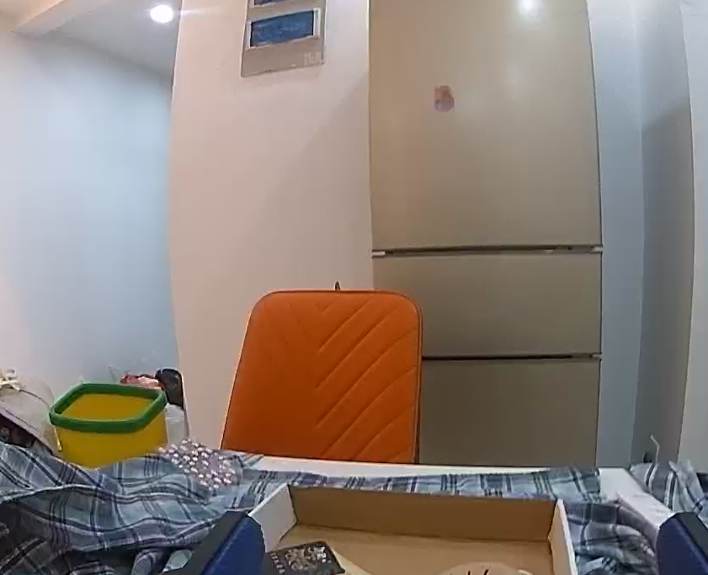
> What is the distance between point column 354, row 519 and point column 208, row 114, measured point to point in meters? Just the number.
1.77
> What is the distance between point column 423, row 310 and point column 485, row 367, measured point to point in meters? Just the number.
0.19
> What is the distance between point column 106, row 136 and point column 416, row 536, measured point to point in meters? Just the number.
3.43
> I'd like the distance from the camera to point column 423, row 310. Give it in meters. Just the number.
1.17
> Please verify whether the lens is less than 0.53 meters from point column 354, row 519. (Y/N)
Y
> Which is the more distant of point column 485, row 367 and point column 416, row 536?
point column 485, row 367
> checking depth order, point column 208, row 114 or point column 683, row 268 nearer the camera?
point column 683, row 268
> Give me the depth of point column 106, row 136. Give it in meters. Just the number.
3.08
